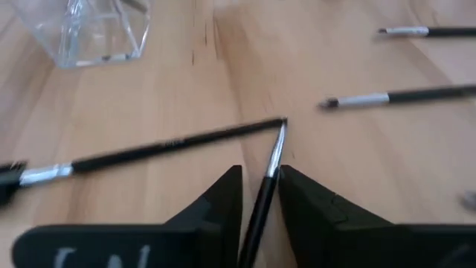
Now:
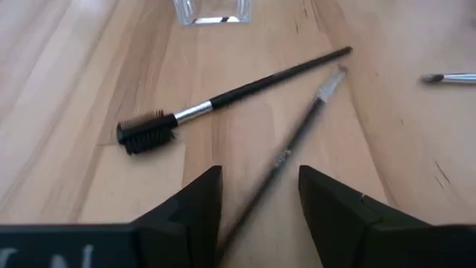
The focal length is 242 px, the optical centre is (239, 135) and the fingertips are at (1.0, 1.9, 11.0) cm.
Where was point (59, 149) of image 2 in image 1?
out of view
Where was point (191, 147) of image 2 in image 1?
[41, 211]
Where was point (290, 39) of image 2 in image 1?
[185, 74]
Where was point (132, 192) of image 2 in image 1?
out of view
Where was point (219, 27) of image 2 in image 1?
[106, 65]
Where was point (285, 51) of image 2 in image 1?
[177, 90]
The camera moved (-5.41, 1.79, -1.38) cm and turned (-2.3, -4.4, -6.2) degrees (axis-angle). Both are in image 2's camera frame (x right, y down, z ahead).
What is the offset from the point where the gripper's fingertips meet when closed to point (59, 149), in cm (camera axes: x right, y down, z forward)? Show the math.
In image 1: out of view, so can't triangulate
Estimated depth ≈ 12.0 cm
Right of the camera ≈ -9.1 cm
Down from the camera ≈ 0.7 cm
From the fingertips = (right, down, depth) - fingertips = (-9.1, 0.7, 12.0) - (1.0, 1.9, 11.0) = (-10.1, -1.2, 1.0) cm
Is that point where the fingertips would close? no
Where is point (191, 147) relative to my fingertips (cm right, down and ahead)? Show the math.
In image 1: (41, 211)
Lens distortion: small
Without the rotation = (41, 211) rotated by (2.3, 4.4, 6.2) degrees = (66, 177)
Parallax in x = 66 - 191 = -125 px
Pixels from centre = 66 - 239 = -173 px
Depth = (focal length * move right - pixels from centre * move ahead) / parallax = (242 * (-5.41) - (-173) * (-1.38)) / (-125) = (-1309.22 - 238.74) / (-125) = -1547.96 / (-125) = 12.4 cm
Right of the camera = (x - centre x) * depth / focal length = (191 - 239) * 12.4 / 242 = -2.5 cm
Down from the camera = (y - centre y) * depth / focal length = (147 - 135) * 12.4 / 242 = 0.6 cm
From the fingertips = (right, down, depth) - fingertips = (-2.5, 0.6, 12.4) - (1.0, 1.9, 11.0) = (-3.5, -1.3, 1.4) cm
Is that point where the fingertips would close? no
